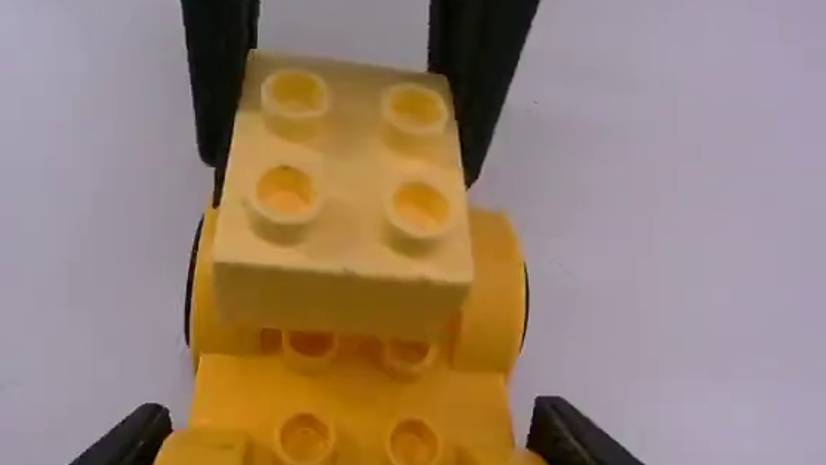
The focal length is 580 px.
Q1. What vertical correction in the tool frame aligns the tool tip with the pale yellow block? Use a full sentence.
A1. Measured in the wrist cam image, the pale yellow block's vertical distance from the end effector's aim line is 0.045 m up.

Q2. What distance separates the pale yellow block from the camera? Use a full sentence.
A2. Along the camera's viewing axis, the pale yellow block is 0.077 m out.

